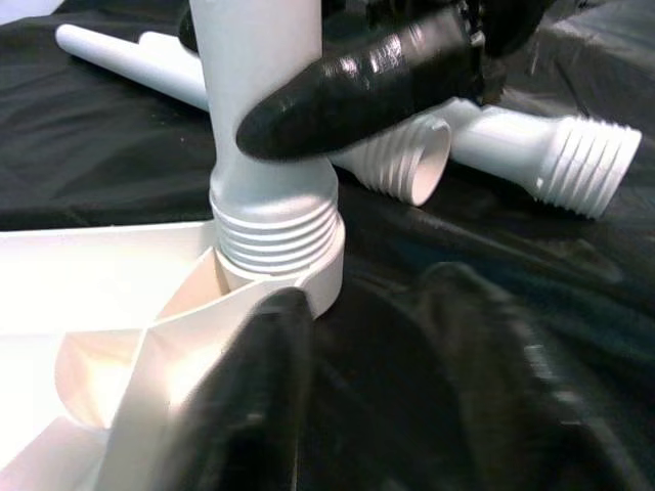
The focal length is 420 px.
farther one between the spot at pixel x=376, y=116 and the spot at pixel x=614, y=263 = the spot at pixel x=614, y=263
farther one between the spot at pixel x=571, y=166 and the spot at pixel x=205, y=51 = the spot at pixel x=571, y=166
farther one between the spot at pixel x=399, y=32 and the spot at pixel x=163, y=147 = the spot at pixel x=163, y=147
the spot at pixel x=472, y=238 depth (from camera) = 9.0 inches
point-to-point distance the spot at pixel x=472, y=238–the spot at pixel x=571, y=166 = 2.4 inches
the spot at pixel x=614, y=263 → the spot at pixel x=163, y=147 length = 11.6 inches
